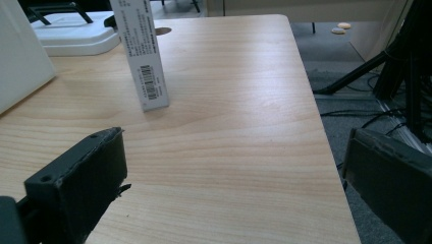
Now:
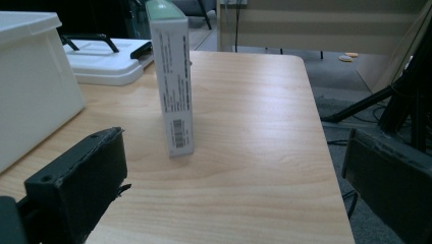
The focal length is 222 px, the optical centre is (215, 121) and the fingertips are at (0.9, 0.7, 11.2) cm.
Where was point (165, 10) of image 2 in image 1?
out of view
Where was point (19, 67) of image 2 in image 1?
out of view
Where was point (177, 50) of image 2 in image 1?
out of view
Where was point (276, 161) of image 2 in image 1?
[257, 105]
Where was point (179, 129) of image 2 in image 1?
[149, 77]
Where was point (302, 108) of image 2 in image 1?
[285, 58]
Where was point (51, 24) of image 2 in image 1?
out of view
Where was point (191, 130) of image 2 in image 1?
[162, 78]
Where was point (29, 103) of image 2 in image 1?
out of view
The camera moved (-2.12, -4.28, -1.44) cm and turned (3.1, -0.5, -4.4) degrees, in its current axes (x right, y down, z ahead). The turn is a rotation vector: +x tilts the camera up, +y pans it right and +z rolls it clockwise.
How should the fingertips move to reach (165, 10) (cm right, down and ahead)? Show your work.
In image 1: out of view, so can't triangulate
Depth by eye ≈ 18.0 cm
Right of the camera = (x - centre x) × depth / focal length = (165 - 215) × 18.0 / 222 = -4.1 cm
Down from the camera = (y - centre y) × depth / focal length = (10 - 121) × 18.0 / 222 = -9.0 cm
Offset = (right, down, depth) - fingertips = (-4.1, -9.0, 18.0) - (0.9, 0.7, 11.2) = (-5.0, -9.7, 6.8) cm
Would closing now pinch that exact spot? no
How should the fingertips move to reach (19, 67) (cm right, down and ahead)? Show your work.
In image 1: out of view, so can't triangulate
Depth by eye ≈ 22.7 cm
Right of the camera ≈ -20.2 cm
Down from the camera ≈ -5.6 cm
Offset = (right, down, depth) - fingertips = (-20.2, -5.6, 22.7) - (0.9, 0.7, 11.2) = (-21.1, -6.3, 11.5) cm
Would closing now pinch that exact spot? no
